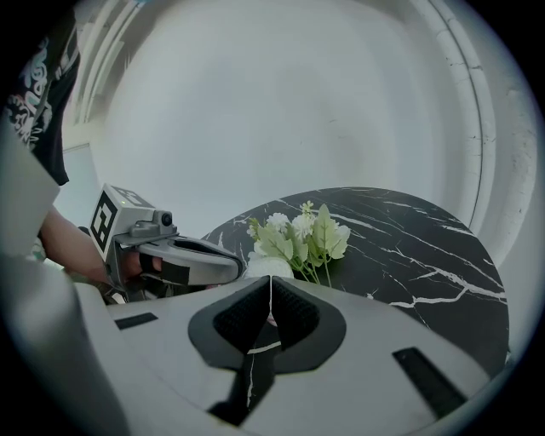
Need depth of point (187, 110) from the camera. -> Maybe 21.3 inches.
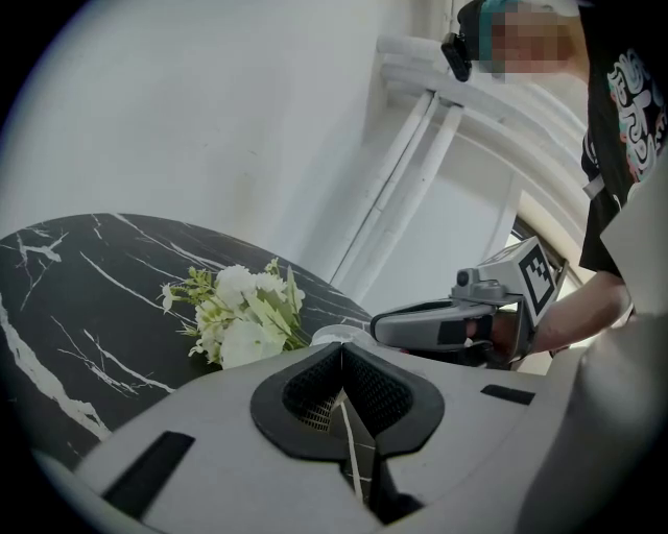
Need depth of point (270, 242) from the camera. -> Maybe 28.5 inches.
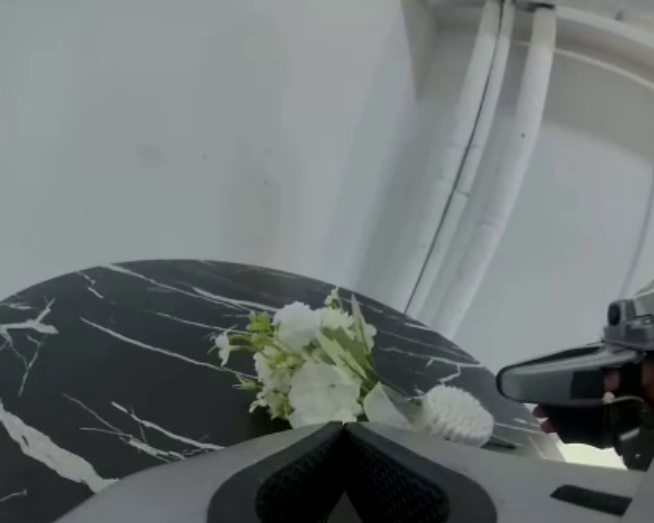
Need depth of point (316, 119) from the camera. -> Maybe 25.2 inches.
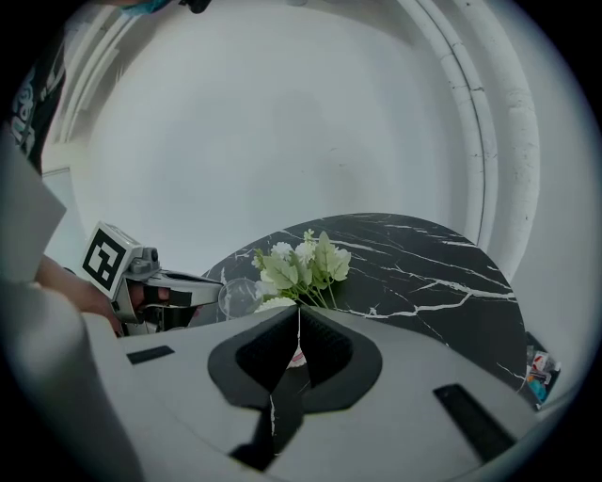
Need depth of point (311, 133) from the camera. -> Maybe 20.4 inches.
